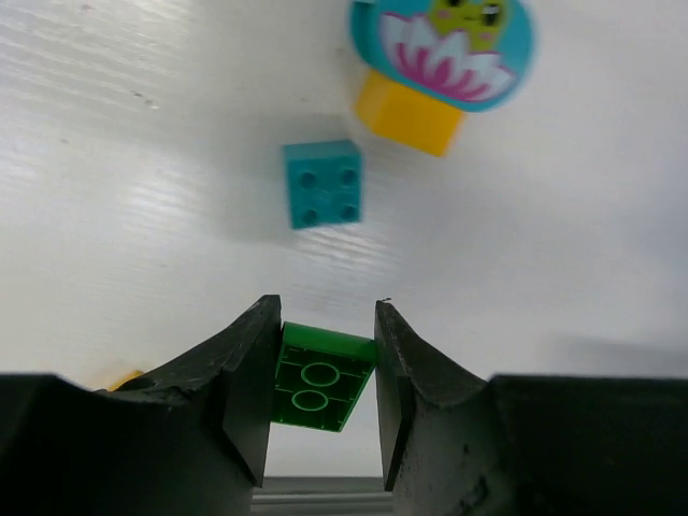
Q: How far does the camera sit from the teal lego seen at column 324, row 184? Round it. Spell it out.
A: Seventeen centimetres.
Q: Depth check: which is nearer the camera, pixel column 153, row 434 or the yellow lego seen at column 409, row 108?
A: Pixel column 153, row 434.
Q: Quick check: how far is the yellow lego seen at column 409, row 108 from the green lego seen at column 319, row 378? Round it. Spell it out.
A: Ten centimetres.
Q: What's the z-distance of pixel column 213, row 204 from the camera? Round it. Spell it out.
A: Nineteen centimetres.
